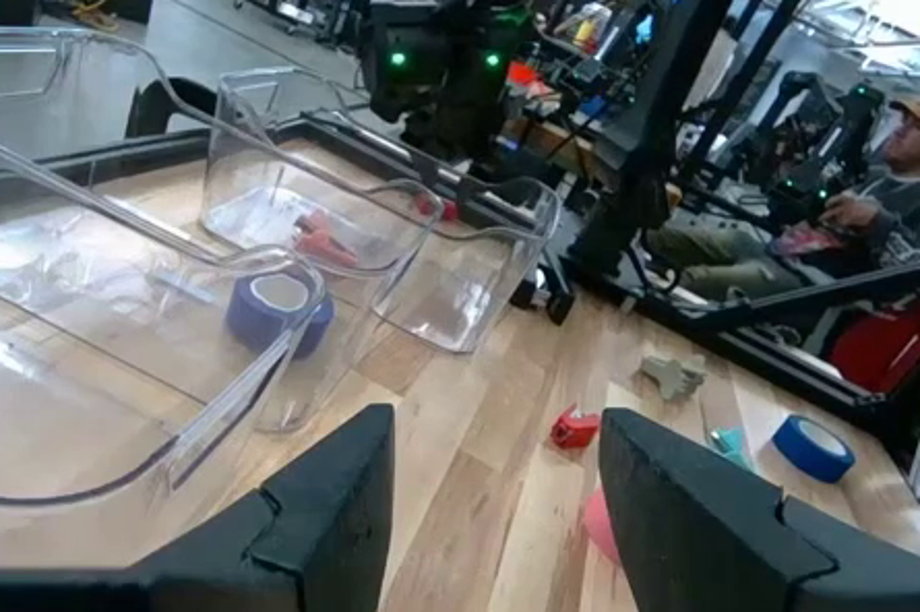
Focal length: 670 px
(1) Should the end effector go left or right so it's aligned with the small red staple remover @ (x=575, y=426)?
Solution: right
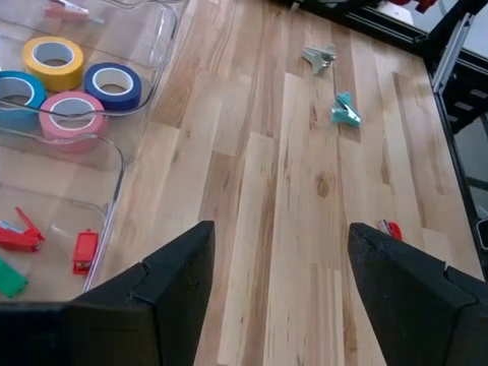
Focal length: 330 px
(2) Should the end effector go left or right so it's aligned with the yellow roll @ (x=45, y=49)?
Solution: left
